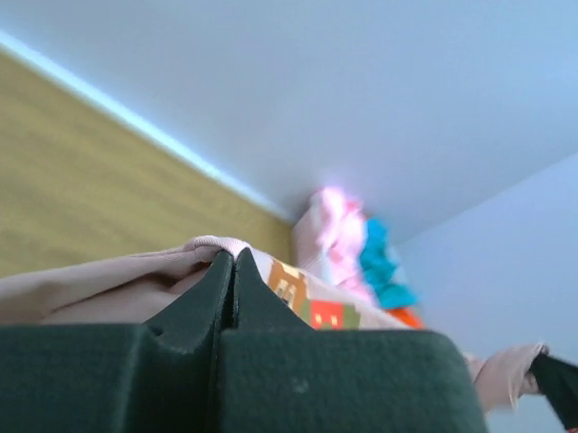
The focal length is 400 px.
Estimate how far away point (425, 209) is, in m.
0.996
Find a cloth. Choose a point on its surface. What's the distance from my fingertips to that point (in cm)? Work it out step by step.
Where the fingertips would meet: pixel (235, 258), depth ≈ 14.9 cm
Cloth: pixel (383, 271), depth ≈ 99.0 cm
Ahead = object depth - fingertip depth = 99.0 - 14.9 = 84.1 cm
Right of the fingertips ≈ 33.0 cm
Down from the fingertips ≈ 14.0 cm
Total distance = sqrt(ahead^2 + right^2 + down^2) = sqrt(84.1^2 + 33.0^2 + 14.0^2) = 91.4 cm
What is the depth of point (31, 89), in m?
0.620
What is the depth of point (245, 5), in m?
0.623
